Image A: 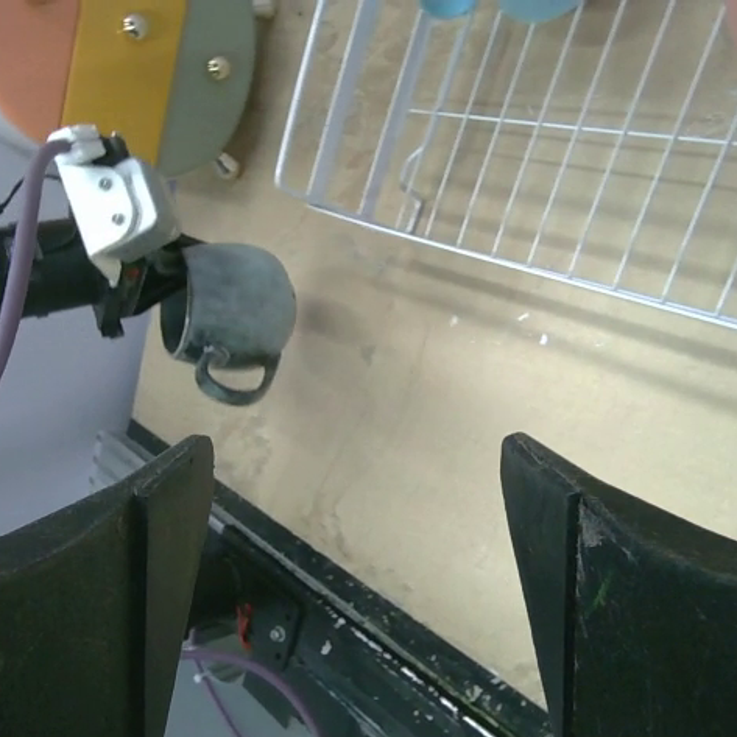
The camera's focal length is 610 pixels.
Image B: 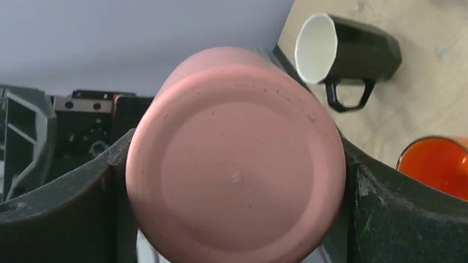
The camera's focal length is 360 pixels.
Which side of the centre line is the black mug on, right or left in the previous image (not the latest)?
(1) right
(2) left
2

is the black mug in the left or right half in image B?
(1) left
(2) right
2

